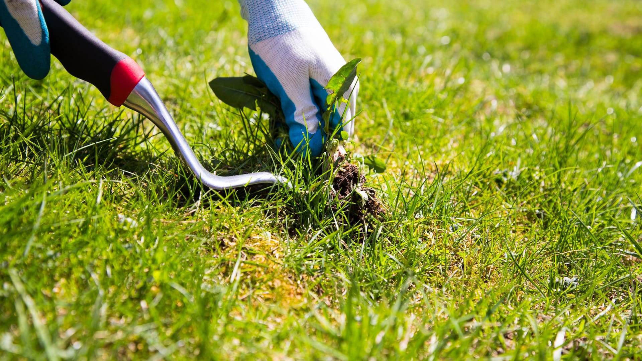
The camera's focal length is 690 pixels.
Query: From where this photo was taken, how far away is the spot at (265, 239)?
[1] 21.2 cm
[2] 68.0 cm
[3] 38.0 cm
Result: [2] 68.0 cm
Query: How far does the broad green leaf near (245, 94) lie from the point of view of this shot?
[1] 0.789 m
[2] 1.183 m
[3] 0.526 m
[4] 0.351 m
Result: [1] 0.789 m
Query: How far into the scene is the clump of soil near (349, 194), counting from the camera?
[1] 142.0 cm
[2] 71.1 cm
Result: [2] 71.1 cm
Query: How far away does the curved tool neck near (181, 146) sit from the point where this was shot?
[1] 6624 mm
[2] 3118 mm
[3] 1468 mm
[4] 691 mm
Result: [4] 691 mm
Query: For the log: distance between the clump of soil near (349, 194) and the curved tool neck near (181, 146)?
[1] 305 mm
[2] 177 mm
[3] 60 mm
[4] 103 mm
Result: [2] 177 mm
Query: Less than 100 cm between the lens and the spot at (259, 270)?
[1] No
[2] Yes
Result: [2] Yes
